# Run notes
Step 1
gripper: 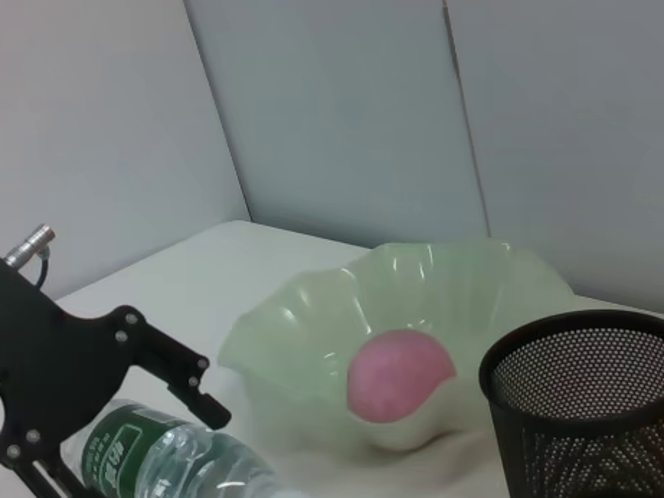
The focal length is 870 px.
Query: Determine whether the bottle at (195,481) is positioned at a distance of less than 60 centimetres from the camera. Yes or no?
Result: yes
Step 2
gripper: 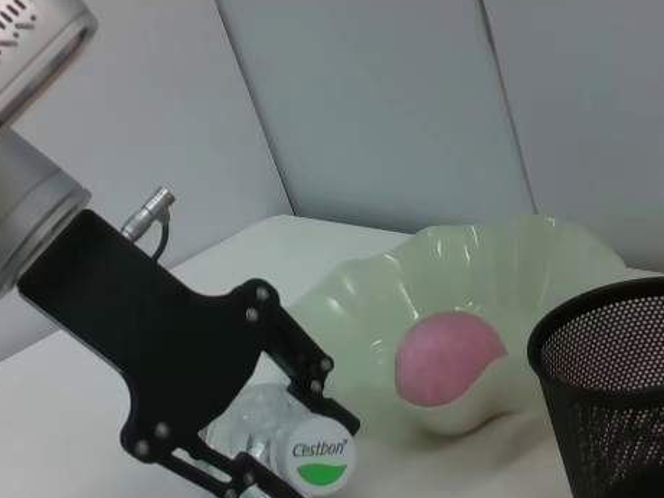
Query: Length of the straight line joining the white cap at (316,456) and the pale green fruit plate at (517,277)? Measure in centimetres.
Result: around 25.3 centimetres
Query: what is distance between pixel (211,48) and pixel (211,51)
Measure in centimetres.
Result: around 0.3 centimetres
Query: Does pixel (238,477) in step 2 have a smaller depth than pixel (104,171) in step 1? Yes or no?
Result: yes
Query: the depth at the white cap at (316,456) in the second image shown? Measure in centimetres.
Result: around 39.1 centimetres
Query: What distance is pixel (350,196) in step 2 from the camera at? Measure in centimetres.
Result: around 88.6 centimetres
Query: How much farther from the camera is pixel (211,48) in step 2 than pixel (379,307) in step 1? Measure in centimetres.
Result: 29.6 centimetres
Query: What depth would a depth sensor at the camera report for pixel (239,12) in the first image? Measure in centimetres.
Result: around 83.9 centimetres
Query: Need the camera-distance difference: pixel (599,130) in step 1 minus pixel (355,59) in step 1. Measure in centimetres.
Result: around -16.8 centimetres
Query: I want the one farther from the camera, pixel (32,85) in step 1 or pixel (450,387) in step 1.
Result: pixel (32,85) in step 1
